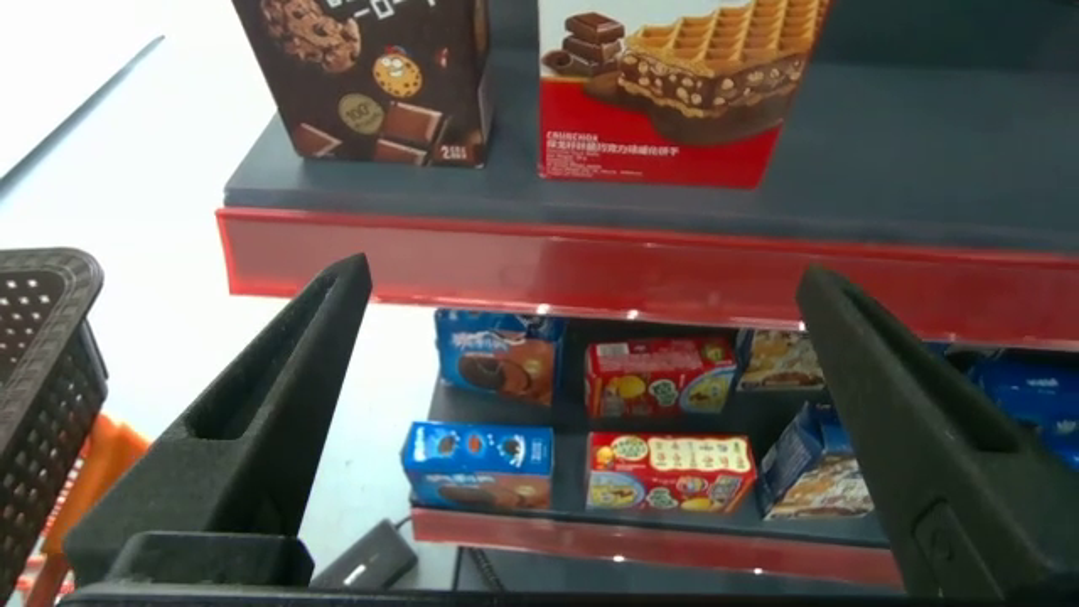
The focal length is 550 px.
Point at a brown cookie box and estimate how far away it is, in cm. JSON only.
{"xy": [365, 76], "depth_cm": 22.8}
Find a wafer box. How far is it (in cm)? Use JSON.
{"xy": [665, 85], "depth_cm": 21.1}
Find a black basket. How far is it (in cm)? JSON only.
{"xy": [41, 388], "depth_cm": 25.8}
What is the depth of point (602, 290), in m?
0.248
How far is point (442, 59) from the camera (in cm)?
22.1
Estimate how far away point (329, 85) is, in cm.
23.3
